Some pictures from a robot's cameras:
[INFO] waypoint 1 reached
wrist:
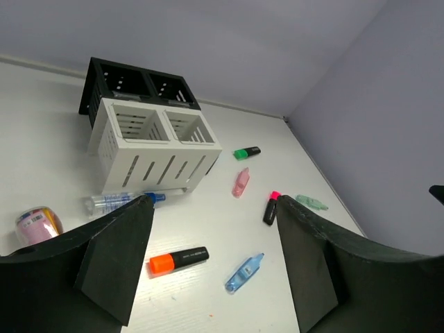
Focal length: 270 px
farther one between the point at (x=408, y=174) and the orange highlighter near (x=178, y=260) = the point at (x=408, y=174)
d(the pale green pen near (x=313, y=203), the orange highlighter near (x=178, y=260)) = 47 cm
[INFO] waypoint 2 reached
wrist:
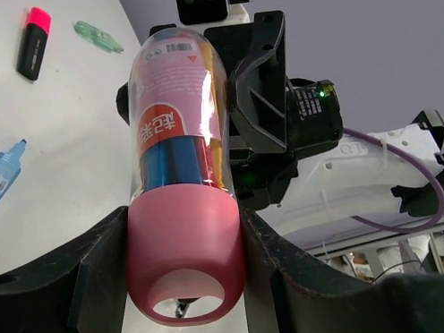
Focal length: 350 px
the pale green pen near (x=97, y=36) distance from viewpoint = 56 cm
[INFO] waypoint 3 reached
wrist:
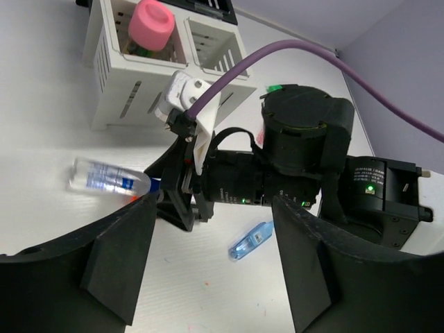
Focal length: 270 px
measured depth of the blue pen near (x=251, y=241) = 42 cm
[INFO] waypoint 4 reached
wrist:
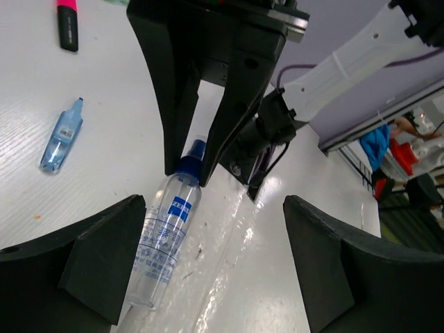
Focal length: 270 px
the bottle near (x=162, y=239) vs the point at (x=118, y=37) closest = the bottle near (x=162, y=239)
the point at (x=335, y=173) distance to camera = 84 cm
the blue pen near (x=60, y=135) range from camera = 33 cm
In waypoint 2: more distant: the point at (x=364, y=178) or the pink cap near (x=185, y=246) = the point at (x=364, y=178)
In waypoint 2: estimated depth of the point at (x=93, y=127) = 48 cm
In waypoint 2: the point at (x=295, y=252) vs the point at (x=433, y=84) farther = the point at (x=433, y=84)
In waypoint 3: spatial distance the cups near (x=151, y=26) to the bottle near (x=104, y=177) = 18 cm
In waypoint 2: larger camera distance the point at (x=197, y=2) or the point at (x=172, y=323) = the point at (x=197, y=2)
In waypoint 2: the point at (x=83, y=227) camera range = 40 cm
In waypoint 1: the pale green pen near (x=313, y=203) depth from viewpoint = 76 cm
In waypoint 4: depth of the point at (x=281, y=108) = 47 cm
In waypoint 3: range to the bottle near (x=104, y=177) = 33 cm
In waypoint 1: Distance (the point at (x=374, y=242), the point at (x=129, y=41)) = 70 cm
